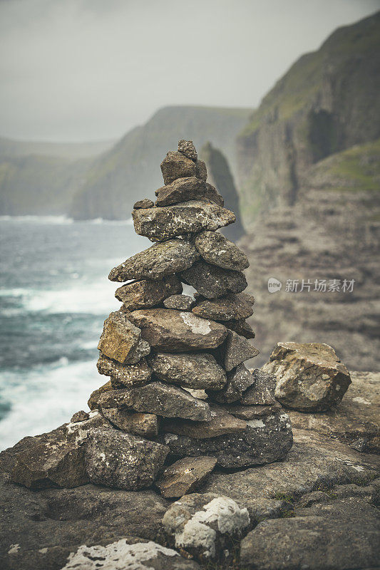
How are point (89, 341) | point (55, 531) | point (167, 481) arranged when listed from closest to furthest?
1. point (55, 531)
2. point (167, 481)
3. point (89, 341)

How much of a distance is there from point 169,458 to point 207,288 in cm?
423

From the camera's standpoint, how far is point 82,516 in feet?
26.7

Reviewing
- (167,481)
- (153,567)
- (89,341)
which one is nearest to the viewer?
(153,567)

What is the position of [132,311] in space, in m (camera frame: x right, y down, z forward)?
(-1.50, 0.69, 10.77)

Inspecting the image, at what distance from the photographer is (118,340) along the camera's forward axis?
9.64m

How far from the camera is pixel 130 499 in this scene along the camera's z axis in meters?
8.62

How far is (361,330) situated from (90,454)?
79195 millimetres

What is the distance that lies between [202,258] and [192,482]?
5233 millimetres

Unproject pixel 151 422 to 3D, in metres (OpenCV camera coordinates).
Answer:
(-0.86, 3.07, 9.27)

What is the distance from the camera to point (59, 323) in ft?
252

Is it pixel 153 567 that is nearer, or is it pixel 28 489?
pixel 153 567

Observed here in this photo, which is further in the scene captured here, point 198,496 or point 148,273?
point 148,273

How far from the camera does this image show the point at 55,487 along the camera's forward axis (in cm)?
927

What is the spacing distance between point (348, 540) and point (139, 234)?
7686 millimetres

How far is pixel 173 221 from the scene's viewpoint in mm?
10648

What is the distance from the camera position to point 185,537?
6973 mm

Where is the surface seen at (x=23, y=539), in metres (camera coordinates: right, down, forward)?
(-2.92, 4.49, 7.30)

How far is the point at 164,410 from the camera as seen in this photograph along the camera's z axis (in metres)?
9.43

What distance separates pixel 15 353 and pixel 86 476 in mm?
61046

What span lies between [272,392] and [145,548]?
531 centimetres

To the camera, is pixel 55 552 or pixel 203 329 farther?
pixel 203 329

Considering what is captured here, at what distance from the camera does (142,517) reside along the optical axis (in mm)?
7852
